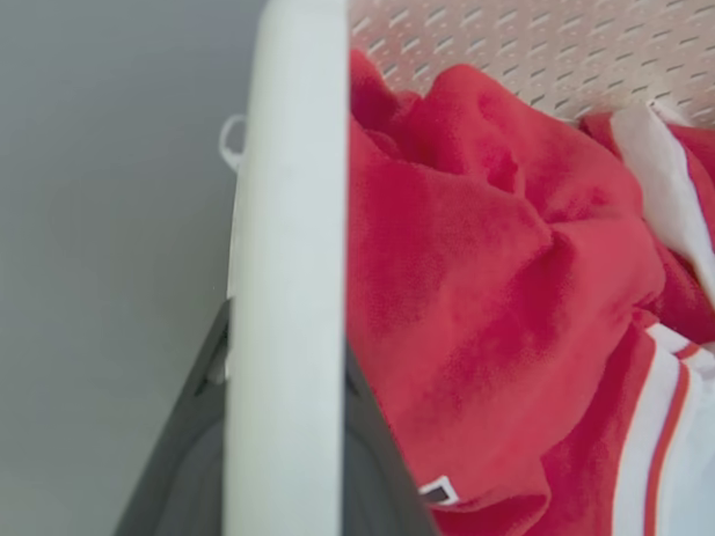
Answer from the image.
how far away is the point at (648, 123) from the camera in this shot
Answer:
229 mm
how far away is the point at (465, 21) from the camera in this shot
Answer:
185 mm
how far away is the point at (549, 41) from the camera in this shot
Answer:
203 mm
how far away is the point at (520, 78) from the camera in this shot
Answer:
215 mm
